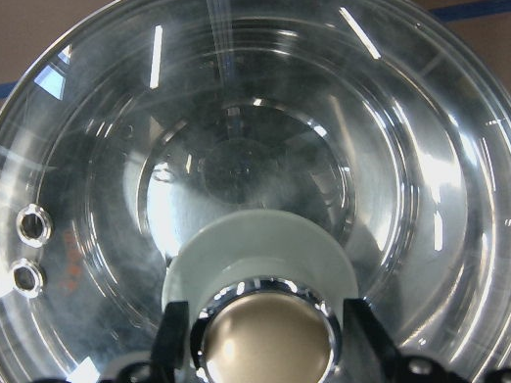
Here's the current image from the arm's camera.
Moving straight along its axis, the tool tip reaches the level of the lid after 6.4 cm.
Centering the tool tip on the lid calls for a sideways translation of 7.8 cm to the left.
In the camera picture, the vertical way to aim at the lid is up.
